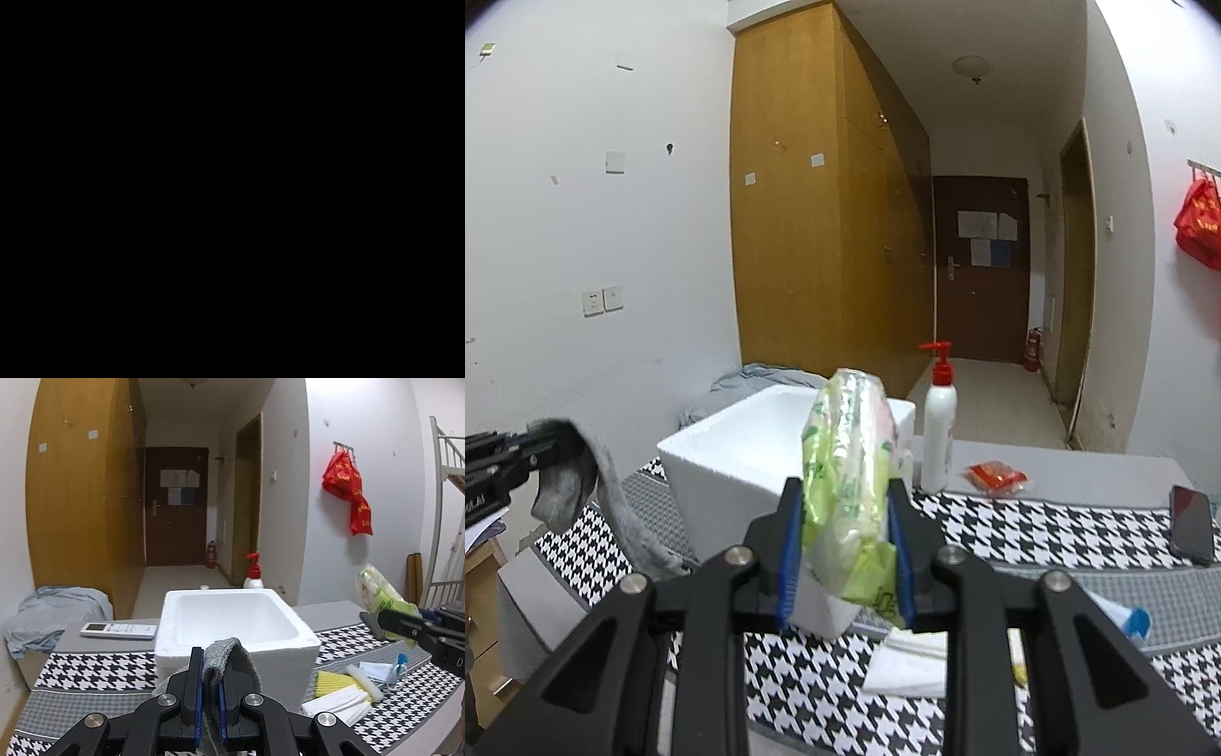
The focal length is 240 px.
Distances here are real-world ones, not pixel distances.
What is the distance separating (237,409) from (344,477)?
6.758ft

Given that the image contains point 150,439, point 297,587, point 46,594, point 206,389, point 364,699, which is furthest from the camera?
point 150,439

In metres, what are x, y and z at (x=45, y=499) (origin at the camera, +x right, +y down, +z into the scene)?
(-1.138, -0.467, 1.084)

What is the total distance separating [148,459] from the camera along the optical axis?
340.8 cm

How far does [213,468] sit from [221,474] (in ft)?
0.989

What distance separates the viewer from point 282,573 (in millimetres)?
1847

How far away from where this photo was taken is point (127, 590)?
6.592ft

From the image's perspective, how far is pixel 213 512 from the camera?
12.866 ft

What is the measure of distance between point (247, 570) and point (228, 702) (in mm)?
3010

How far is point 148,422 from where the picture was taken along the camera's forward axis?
3.231 metres

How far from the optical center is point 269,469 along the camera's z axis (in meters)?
1.965

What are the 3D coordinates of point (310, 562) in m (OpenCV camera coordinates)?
(0.537, -0.039, 1.572)

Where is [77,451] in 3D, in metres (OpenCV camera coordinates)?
(-0.906, -0.737, 1.078)

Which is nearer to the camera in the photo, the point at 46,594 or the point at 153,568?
the point at 46,594

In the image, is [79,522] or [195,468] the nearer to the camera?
[79,522]

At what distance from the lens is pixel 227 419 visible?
3.074 metres

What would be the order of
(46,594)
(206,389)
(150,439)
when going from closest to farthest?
1. (46,594)
2. (206,389)
3. (150,439)

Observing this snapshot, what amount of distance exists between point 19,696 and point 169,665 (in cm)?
138.9

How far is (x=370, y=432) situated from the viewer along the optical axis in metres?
1.460

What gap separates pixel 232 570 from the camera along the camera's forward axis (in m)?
3.132

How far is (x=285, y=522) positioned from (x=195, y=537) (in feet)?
7.906

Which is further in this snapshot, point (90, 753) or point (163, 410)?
point (163, 410)

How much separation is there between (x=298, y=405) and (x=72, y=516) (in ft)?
5.640
